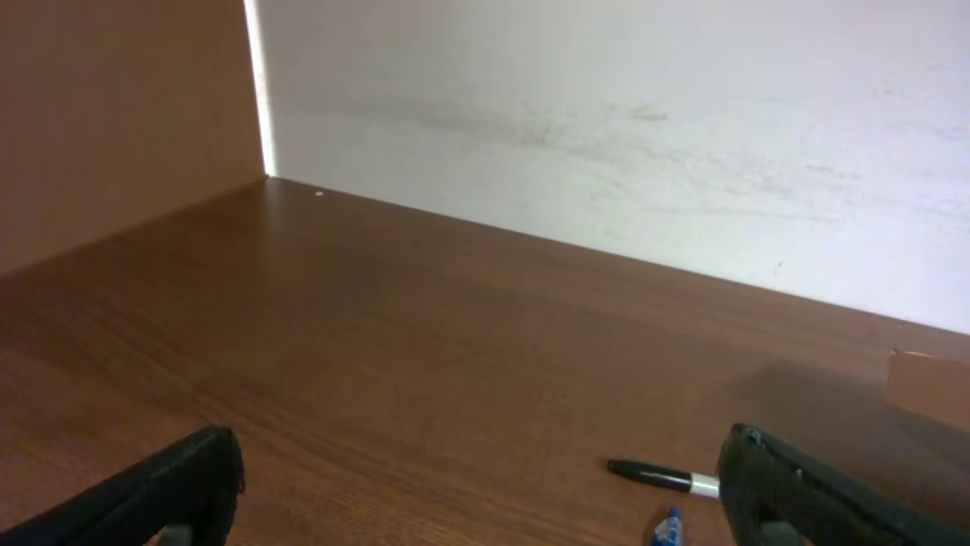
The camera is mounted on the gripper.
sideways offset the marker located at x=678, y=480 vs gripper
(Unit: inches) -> right 4.8
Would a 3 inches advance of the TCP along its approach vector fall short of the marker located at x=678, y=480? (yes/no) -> Yes
